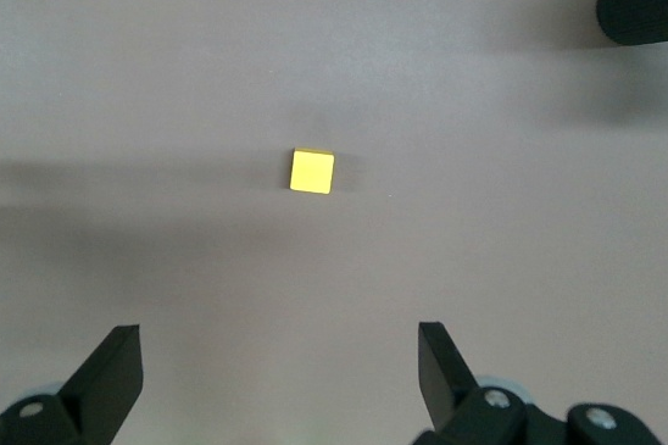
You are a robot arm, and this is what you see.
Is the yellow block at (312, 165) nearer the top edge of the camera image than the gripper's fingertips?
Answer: yes
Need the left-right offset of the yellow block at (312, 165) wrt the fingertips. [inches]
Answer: 0.6 inches right
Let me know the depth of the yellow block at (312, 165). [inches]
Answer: roughly 23.2 inches
